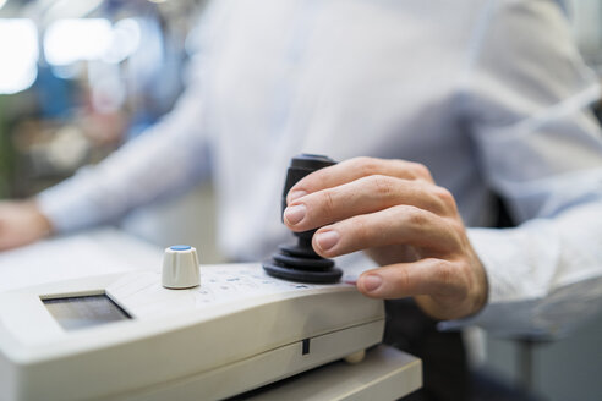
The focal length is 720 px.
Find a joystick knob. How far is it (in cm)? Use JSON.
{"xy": [302, 250], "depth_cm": 42.8}
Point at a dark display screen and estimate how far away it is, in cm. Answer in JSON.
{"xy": [85, 311], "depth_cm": 36.9}
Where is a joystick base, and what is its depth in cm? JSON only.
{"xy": [302, 274], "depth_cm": 41.5}
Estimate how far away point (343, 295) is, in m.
0.409
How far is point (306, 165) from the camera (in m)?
0.420
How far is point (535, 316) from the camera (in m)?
0.529
